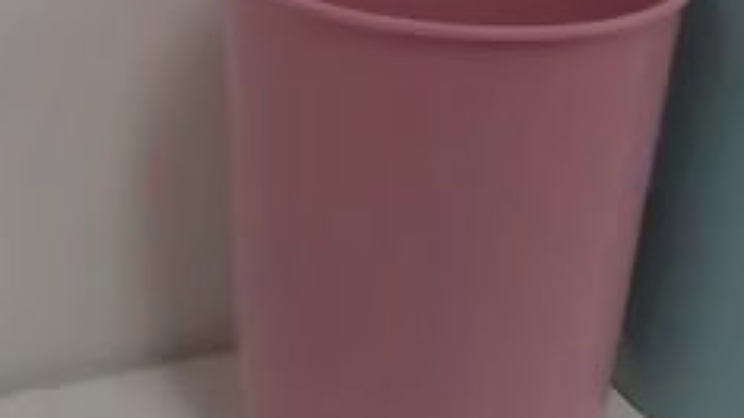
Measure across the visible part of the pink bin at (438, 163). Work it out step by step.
Actual size ≈ 14.4 cm
Edge pixels: (235, 224), (637, 224)
Apparent size = 637 − 235 = 402 px
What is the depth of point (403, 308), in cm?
42.0
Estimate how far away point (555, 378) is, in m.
0.453
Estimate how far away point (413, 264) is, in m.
0.410
